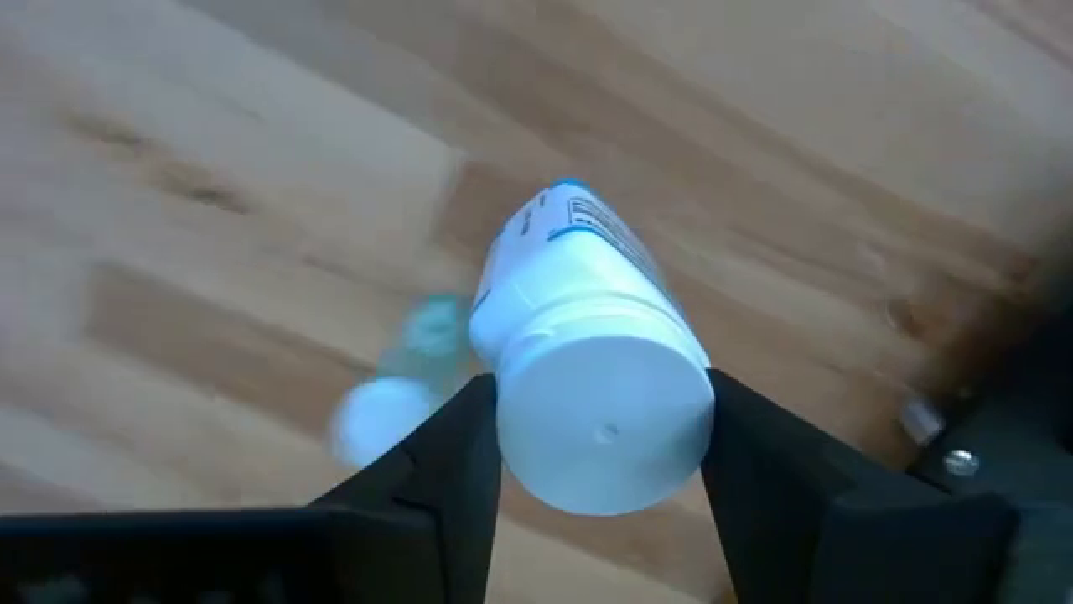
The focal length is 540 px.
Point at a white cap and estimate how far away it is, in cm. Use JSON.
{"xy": [606, 386], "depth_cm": 8.9}
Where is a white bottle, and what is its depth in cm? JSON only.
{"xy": [582, 338], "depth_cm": 8.6}
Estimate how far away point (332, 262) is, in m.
0.187
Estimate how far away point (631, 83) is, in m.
0.160
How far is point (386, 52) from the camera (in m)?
0.159
